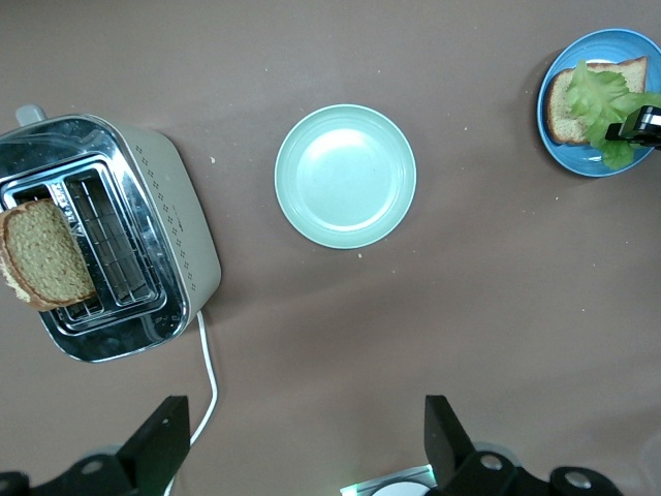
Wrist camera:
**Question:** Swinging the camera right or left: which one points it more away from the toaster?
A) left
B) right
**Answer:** B) right

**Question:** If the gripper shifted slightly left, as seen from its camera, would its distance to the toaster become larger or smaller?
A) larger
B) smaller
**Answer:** B) smaller

